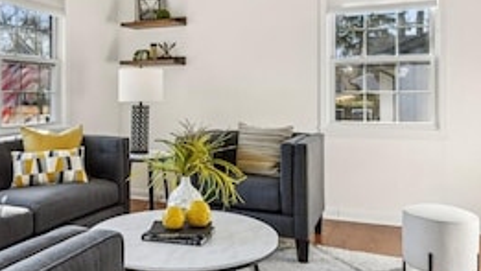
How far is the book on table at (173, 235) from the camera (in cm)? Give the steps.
Endpoints: (147, 230), (211, 236)
Real span: about 29.6 cm
Span in the image = sqrt((211 - 147)^2 + (236 - 230)^2) = 64 px
Focal length: about 500 px
Depth = focal length * real span / span in the image = 500 * 29.6 / 64 = 231.2 cm
